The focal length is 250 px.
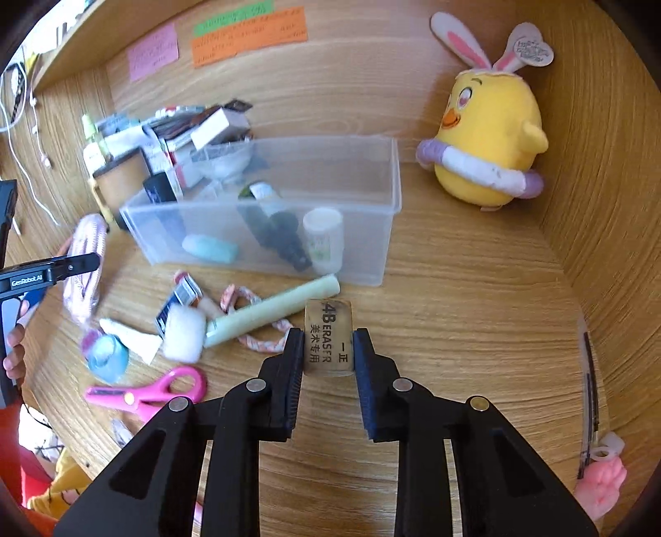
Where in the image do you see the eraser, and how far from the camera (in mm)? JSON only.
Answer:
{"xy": [328, 337], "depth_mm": 117}

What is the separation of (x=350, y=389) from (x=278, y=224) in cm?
11.7

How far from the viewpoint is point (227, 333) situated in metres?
0.160

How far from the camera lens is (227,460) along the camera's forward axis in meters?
0.045

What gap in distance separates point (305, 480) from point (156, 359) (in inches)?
5.60

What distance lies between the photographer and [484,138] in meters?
0.190

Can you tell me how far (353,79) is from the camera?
11.66 inches

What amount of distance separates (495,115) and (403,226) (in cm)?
15.9

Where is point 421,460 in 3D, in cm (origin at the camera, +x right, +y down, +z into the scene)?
(2.3, 4.5, 4.6)

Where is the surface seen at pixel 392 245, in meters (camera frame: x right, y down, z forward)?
(0.063, -0.027, 0.233)

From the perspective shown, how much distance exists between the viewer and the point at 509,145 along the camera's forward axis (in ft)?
0.585

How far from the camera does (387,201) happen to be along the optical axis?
0.923 ft

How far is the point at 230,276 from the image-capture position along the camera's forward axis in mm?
220

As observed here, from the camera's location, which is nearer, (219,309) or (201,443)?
(201,443)

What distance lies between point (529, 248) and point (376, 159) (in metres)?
0.202

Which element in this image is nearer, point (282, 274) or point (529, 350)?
point (529, 350)

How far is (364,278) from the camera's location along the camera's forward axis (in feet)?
0.638

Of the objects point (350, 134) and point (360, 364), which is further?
point (350, 134)
